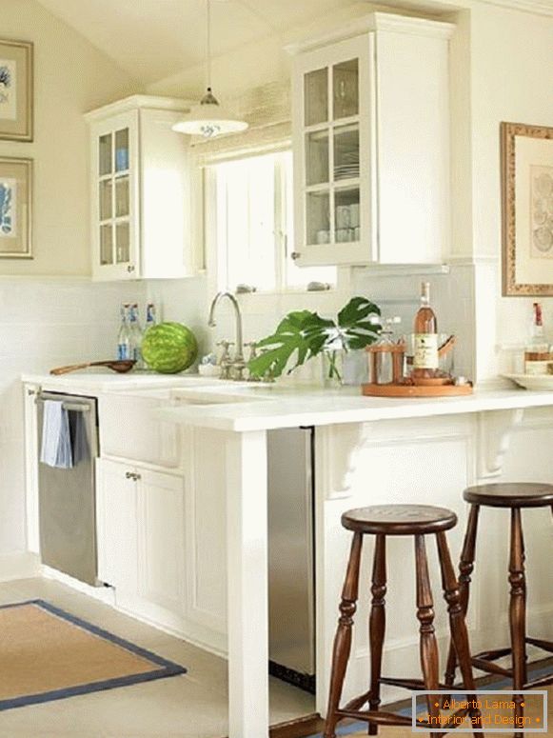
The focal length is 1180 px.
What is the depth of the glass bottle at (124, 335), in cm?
598.4
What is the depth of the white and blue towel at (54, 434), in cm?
519.5
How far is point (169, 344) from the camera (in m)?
5.555
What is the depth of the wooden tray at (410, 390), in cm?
391.4
